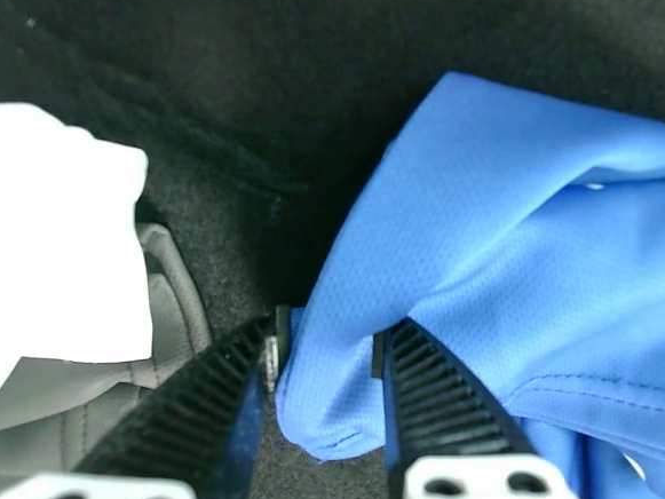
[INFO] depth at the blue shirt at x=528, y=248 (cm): 14.0
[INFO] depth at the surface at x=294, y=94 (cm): 15.2
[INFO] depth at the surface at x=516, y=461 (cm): 8.1
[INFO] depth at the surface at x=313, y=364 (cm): 12.8
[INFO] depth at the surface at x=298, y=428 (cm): 13.5
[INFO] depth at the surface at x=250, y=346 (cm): 11.7
